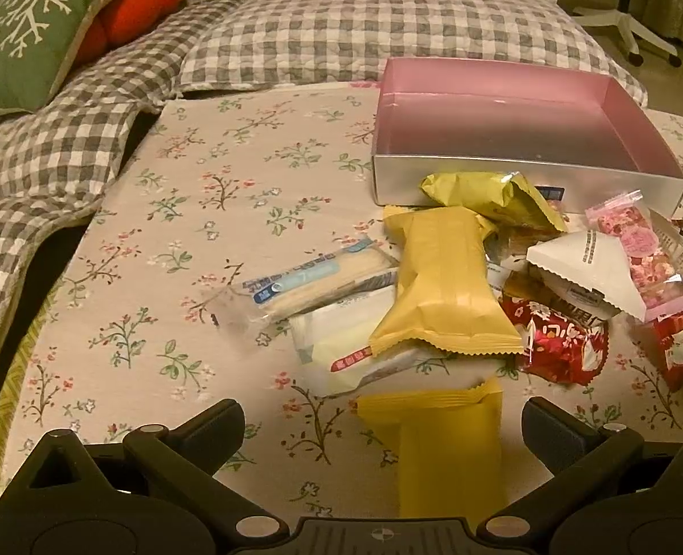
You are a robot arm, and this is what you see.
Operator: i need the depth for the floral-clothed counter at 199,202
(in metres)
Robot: 0.352
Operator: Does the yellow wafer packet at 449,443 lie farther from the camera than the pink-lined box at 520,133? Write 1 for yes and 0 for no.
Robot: 0
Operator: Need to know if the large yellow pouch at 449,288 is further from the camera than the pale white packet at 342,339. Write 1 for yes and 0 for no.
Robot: 0
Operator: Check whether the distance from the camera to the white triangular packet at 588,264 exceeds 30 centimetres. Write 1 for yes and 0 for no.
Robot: 0
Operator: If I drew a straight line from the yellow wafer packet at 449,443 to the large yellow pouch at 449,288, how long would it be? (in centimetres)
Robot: 7.5
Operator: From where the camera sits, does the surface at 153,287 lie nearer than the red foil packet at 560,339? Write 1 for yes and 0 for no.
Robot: 0
